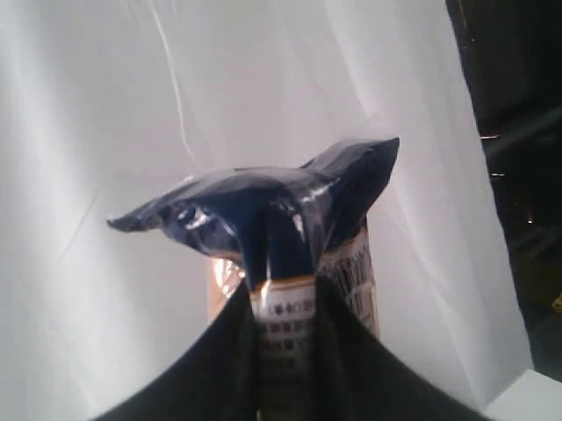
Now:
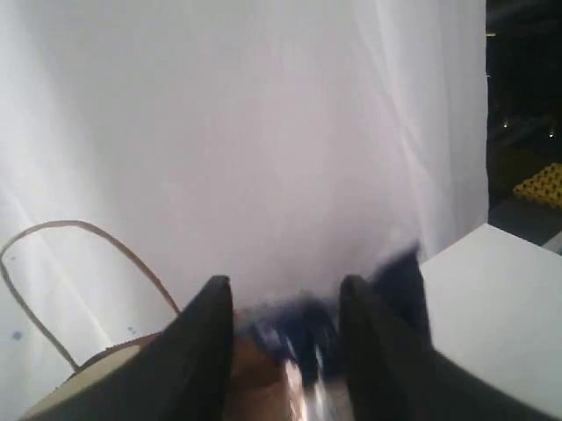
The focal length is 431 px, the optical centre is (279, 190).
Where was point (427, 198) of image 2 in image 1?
[466, 352]
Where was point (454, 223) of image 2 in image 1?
[498, 373]
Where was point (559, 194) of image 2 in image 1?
out of view
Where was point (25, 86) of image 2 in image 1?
[106, 307]
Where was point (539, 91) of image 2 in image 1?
[554, 201]
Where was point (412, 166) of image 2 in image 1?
[445, 323]
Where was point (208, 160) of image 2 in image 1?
hidden
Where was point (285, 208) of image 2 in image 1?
hidden
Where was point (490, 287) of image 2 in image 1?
out of view
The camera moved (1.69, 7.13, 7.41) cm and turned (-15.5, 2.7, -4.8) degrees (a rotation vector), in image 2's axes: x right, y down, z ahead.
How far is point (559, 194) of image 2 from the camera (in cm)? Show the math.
In image 1: out of view, so can't triangulate
Depth by eye ≈ 226.1 cm
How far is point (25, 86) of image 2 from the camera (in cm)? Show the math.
In image 1: (106, 307)
Lens distortion: small
With the camera's turn undone = (106, 307) rotated by (15.5, -2.7, 4.8) degrees = (83, 173)
Disparity in y = 173 − 86 = 87 px
Pixels from centre = 173 − 190 = -17 px
Depth = (focal length × move down − pixels from centre × move ahead) / disparity = (431 × 7.13 − (-17) × 7.41) / 87 = (3073.03 − (-125.97)) / 87 = 3199 / 87 = 36.8 cm
